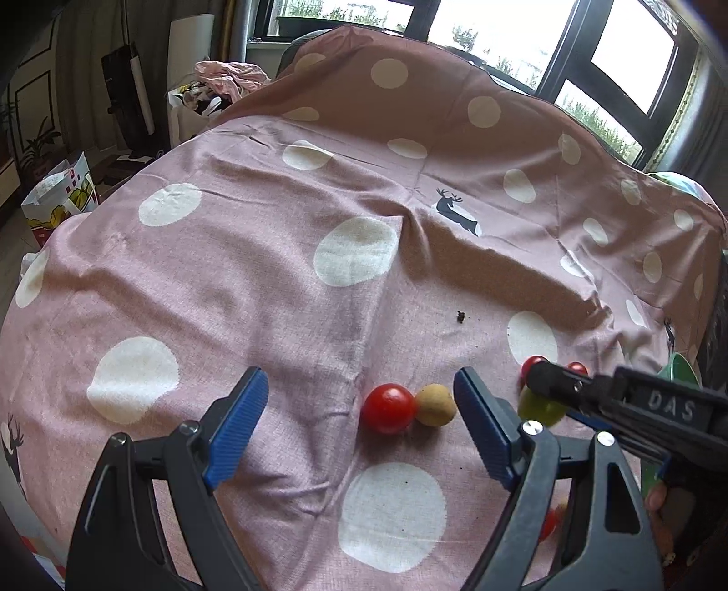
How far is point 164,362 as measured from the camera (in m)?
0.138

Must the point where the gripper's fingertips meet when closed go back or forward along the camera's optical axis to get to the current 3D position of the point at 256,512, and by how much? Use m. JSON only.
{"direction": "back", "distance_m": 0.042}

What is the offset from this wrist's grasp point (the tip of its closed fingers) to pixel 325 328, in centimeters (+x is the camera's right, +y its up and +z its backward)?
(-2.3, 1.7, -3.5)

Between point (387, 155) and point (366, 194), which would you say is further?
point (387, 155)

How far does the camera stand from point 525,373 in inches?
7.35

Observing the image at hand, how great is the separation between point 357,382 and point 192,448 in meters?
0.091

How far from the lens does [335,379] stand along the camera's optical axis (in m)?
0.134

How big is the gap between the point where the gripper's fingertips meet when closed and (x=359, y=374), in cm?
1.2

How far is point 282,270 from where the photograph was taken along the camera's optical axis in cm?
19.6

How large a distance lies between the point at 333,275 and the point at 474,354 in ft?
0.400

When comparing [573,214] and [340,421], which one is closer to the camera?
[340,421]

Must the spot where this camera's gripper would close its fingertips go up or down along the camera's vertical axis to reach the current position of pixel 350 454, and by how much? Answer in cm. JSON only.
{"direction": "down", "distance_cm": 4.3}

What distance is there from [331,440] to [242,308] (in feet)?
0.361

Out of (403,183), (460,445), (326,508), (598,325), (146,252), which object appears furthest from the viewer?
(403,183)

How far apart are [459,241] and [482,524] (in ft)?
0.735

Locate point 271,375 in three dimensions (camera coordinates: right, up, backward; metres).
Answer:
(-0.052, -0.043, -0.145)

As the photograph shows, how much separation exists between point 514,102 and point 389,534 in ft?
2.080

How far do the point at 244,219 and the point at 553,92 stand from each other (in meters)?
1.257

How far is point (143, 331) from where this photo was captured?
0.143 metres

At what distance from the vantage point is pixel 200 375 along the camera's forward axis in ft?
0.467

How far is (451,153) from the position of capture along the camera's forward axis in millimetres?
412

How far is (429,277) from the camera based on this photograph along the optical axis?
0.765ft

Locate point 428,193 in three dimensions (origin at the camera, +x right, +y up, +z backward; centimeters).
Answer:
(8.0, 13.1, -33.0)

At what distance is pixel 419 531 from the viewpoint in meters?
0.114

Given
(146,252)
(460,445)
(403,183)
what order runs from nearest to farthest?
(460,445) < (146,252) < (403,183)

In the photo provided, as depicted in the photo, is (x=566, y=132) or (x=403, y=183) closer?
(x=403, y=183)

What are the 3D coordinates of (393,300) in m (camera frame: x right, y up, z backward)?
(0.021, -0.002, -0.205)
